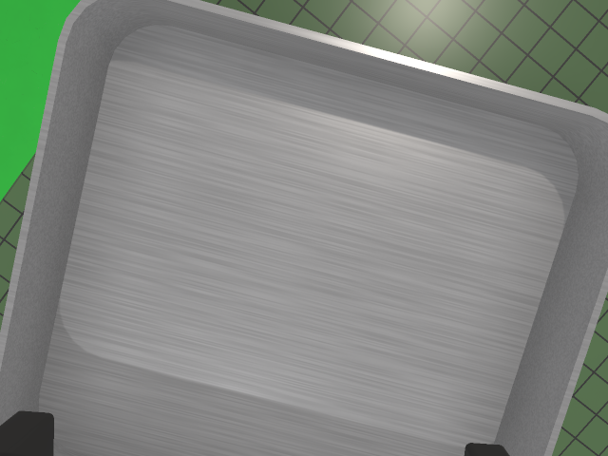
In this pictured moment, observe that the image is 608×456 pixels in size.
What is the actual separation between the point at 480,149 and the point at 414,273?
7.9 cm

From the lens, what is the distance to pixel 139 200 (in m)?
0.27

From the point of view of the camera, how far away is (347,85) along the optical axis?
267 millimetres

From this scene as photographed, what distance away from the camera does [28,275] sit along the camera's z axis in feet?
0.79

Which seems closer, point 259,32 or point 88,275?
point 259,32

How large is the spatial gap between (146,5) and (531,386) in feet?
0.93

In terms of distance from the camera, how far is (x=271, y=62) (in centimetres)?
26.5

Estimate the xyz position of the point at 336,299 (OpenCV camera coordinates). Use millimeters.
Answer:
(19, 42, 280)

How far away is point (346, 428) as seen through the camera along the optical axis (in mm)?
289

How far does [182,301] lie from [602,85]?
0.885 feet

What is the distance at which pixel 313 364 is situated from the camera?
285 mm

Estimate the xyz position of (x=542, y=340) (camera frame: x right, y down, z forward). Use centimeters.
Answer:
(13.4, 6.3, 26.7)

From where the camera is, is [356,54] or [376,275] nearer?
[356,54]

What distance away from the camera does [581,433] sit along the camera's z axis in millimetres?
292

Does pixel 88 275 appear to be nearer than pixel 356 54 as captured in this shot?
No

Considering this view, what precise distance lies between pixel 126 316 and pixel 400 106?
19.9 cm

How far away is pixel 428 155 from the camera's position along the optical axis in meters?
0.27

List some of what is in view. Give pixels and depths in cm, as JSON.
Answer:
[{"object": "bin", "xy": [297, 246], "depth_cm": 27.7}]
